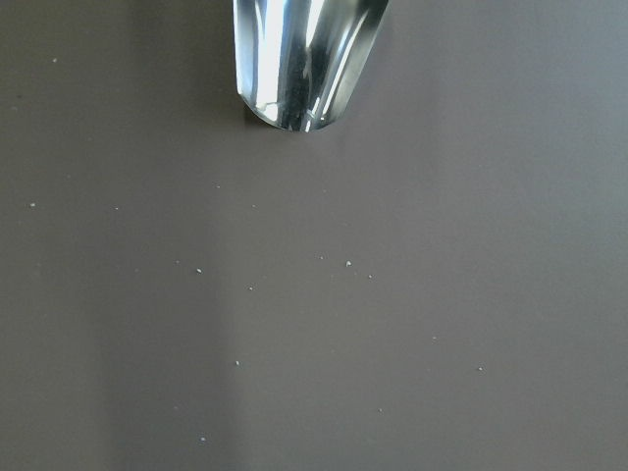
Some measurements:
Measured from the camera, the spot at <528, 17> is 311 mm away.
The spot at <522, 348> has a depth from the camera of 329 mm.
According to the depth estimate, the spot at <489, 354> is 328 mm from the camera.
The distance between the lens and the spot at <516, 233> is 322 mm.
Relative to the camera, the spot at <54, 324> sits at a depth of 311 mm.
